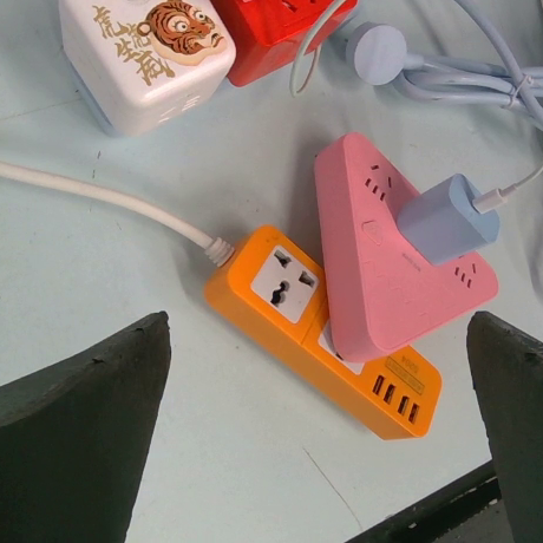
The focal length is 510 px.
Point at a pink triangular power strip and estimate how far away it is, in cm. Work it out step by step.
Position in the image: (394, 295)
Edge pixels: (326, 149), (427, 332)
Size in the image = √((427 - 326)² + (332 - 149)²) = 209 px
Physical size ≈ 12.5 cm
Distance from the camera = focal length × physical size / size in the image = 510 × 12.5 / 209 = 30.5 cm
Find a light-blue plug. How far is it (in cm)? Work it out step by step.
Position in the image: (446, 229)
Edge pixels: (428, 190), (467, 251)
Size in the image = √((467 - 428)² + (251 - 190)²) = 72 px
Physical size ≈ 4.2 cm
Distance from the camera = focal length × physical size / size in the image = 510 × 4.2 / 72 = 29.8 cm
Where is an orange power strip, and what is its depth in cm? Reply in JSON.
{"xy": [266, 289], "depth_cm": 27.6}
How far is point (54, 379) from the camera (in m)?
0.093
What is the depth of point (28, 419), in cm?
7.7
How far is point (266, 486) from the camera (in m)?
0.314
